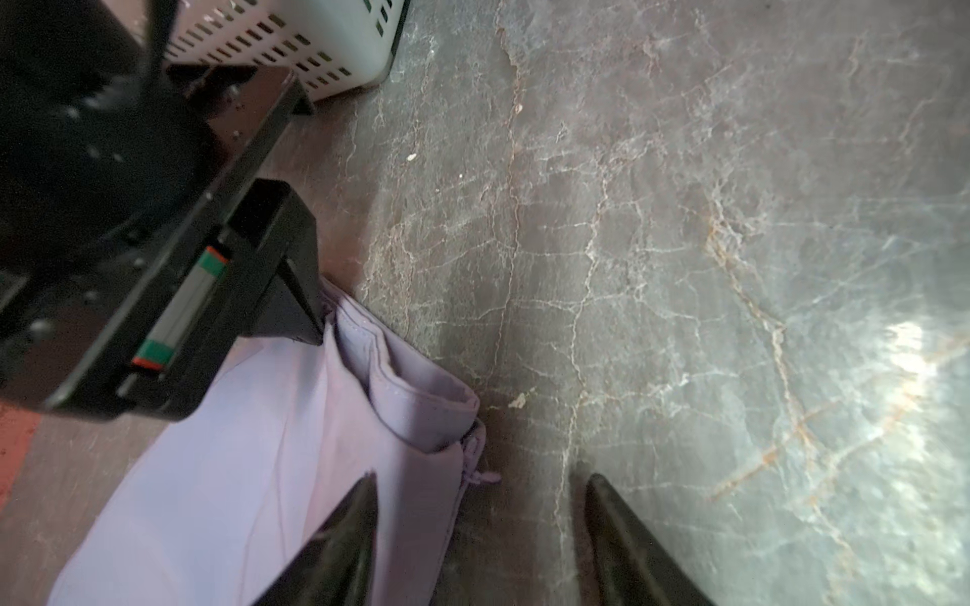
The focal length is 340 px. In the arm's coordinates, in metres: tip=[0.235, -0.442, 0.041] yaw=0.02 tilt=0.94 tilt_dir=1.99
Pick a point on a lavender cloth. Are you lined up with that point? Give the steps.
Lavender cloth: pixel (304, 417)
Going straight down, the gripper lands at: (518, 486)
Gap right in the picture ≈ -0.101 m
Gap up in the picture ≈ 0.025 m
Picture right, in the arm's axes = (cos(yaw), sin(yaw)) = (cos(0.02), sin(0.02)) = (1.000, 0.020)
Picture up, in the arm's axes = (-sin(yaw), cos(yaw)) = (-0.020, 1.000)
Move = gap right × picture right + gap up × picture up = -0.101 × (1.000, 0.020) + 0.025 × (-0.020, 1.000) = (-0.102, 0.023) m
New position = tip + move = (0.235, -0.442) + (-0.102, 0.023) = (0.133, -0.419) m
Length of the move = √((-0.102)² + 0.023²) = 0.105 m
Lined up (within 0.02 m)? 0.105 ≥ 0.02, so no
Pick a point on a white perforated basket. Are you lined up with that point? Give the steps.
White perforated basket: pixel (331, 39)
Going straight down, the gripper lands at: (518, 486)
Gap right in the picture ≈ -0.079 m
Gap up in the picture ≈ 0.207 m
Picture right, in the arm's axes = (cos(yaw), sin(yaw)) = (cos(0.02), sin(0.02)) = (1.000, 0.020)
Picture up, in the arm's axes = (-sin(yaw), cos(yaw)) = (-0.020, 1.000)
Move = gap right × picture right + gap up × picture up = -0.079 × (1.000, 0.020) + 0.207 × (-0.020, 1.000) = (-0.083, 0.205) m
New position = tip + move = (0.235, -0.442) + (-0.083, 0.205) = (0.152, -0.237) m
Length of the move = √((-0.083)² + 0.205²) = 0.221 m
Lined up (within 0.02 m)? 0.221 ≥ 0.02, so no
